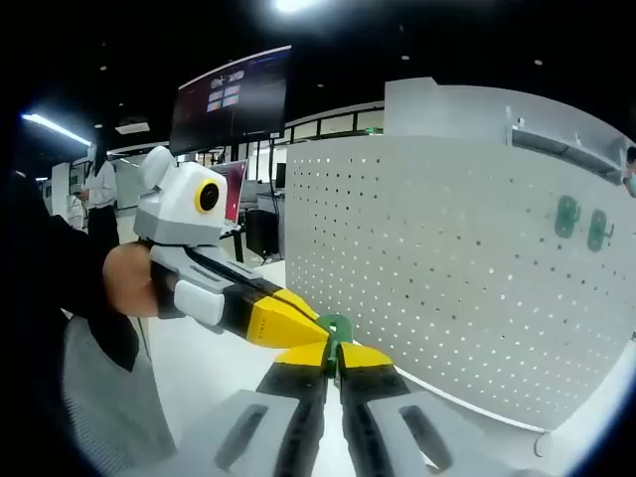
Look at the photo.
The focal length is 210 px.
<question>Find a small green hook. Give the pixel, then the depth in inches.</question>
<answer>335,328, 5.2 inches</answer>
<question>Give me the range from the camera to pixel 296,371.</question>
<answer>About 2.8 inches.</answer>
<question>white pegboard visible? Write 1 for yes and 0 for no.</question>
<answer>1</answer>
